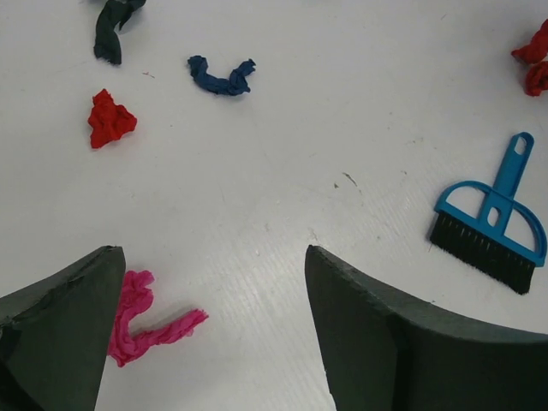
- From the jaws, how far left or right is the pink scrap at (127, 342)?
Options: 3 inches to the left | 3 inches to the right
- 3 inches to the left
